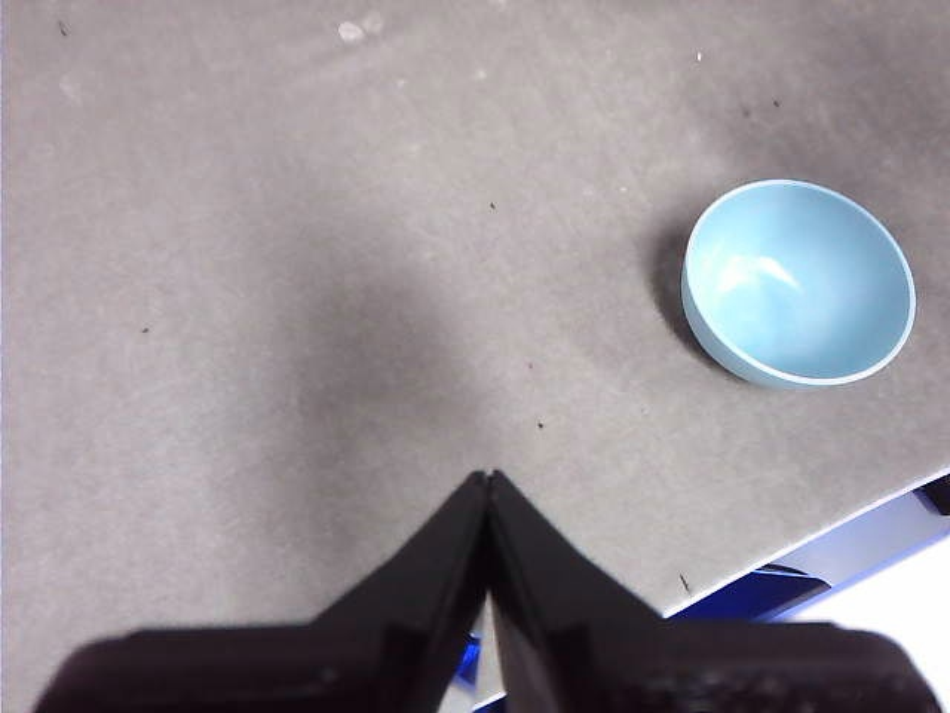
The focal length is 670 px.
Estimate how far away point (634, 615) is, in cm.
7.9
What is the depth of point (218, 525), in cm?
35.3
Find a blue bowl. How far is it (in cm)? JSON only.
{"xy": [799, 300], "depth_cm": 40.6}
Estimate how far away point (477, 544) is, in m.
0.104
